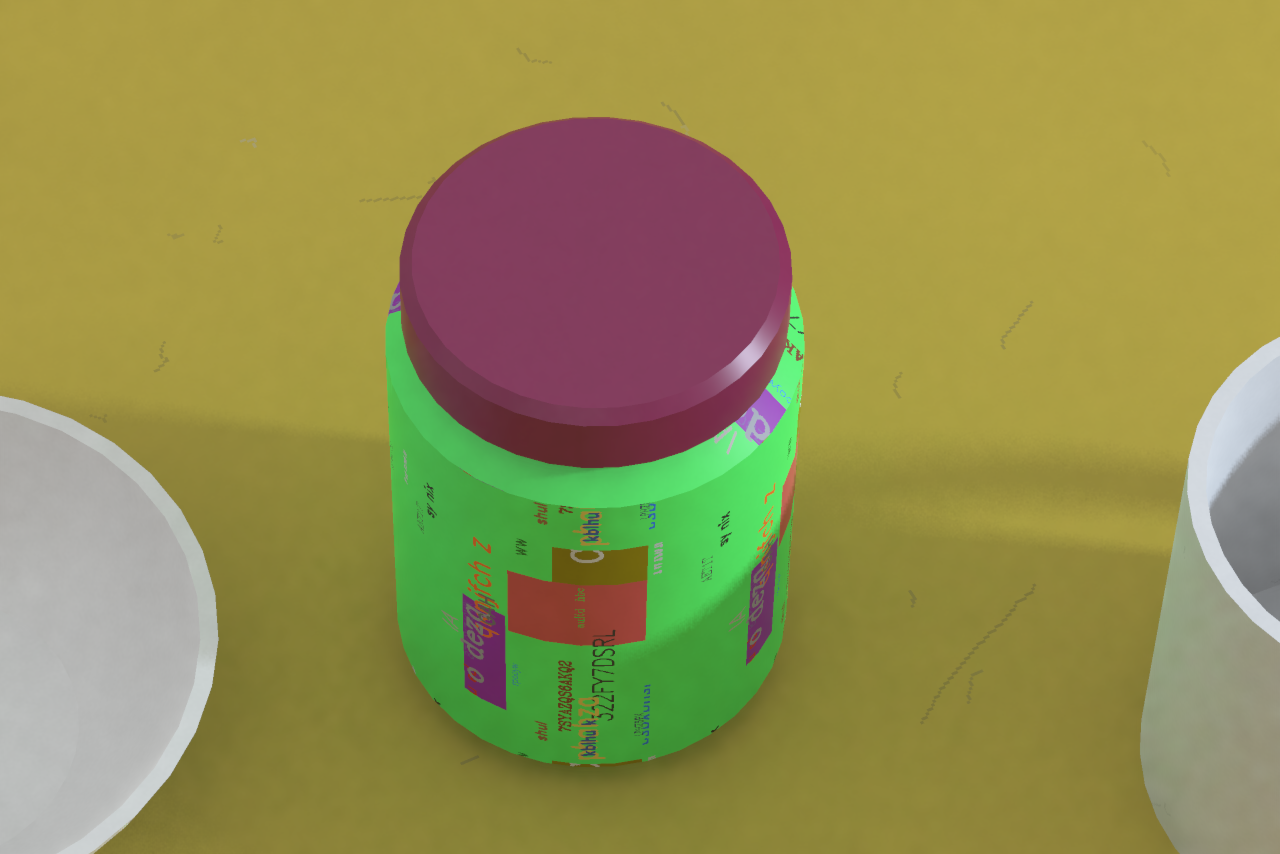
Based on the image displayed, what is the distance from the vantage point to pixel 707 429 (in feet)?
2.489

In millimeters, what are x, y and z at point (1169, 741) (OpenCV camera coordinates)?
(88, 52, 807)

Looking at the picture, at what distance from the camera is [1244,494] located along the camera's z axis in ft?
2.679

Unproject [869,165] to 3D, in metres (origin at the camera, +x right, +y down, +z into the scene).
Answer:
(0.043, -0.049, 0.909)

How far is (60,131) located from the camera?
911 millimetres

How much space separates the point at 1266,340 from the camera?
0.886 metres

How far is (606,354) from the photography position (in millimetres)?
754

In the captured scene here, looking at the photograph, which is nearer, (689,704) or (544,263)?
(544,263)

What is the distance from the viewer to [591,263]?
2.510ft

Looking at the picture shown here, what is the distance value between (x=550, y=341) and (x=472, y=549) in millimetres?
44

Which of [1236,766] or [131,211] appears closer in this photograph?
[1236,766]

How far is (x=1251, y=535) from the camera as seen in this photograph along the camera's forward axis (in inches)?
32.69

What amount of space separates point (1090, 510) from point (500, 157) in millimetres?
145

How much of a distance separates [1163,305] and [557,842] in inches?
6.28

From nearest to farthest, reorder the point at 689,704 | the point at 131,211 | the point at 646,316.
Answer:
the point at 646,316
the point at 689,704
the point at 131,211

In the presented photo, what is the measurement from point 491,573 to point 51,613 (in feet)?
0.314

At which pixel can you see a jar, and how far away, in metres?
(593, 440), 0.752 metres

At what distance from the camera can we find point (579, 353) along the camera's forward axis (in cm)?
75.4
